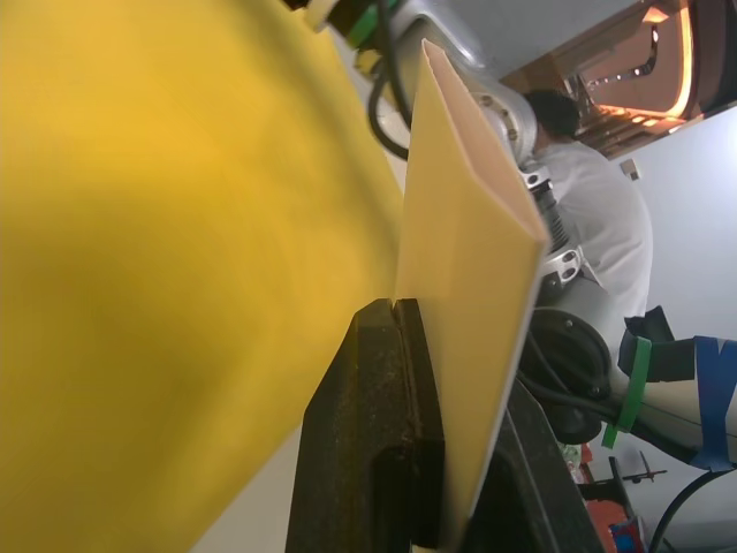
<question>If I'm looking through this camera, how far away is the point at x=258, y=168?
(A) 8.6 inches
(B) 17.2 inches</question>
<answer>A</answer>
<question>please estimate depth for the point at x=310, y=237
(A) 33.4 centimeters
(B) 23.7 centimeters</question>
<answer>B</answer>
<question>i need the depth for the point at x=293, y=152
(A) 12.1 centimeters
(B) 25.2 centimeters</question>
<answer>B</answer>
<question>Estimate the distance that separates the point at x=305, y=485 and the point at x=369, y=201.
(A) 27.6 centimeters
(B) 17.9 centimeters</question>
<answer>A</answer>
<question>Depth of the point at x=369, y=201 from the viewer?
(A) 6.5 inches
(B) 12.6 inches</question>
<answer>B</answer>
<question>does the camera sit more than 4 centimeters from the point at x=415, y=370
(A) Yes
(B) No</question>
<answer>A</answer>
